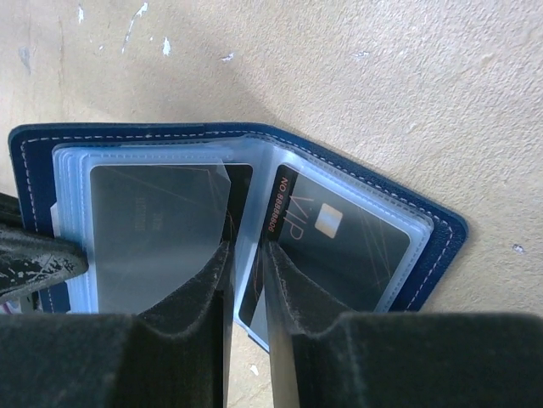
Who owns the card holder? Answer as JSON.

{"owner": null, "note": "can't tell from the photo"}

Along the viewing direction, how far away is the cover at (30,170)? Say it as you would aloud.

Four inches

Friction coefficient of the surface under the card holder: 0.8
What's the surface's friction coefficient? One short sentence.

The surface's friction coefficient is 0.8.

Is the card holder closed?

No, it's open.

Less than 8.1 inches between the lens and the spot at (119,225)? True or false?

True

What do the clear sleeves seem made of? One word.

Plastic

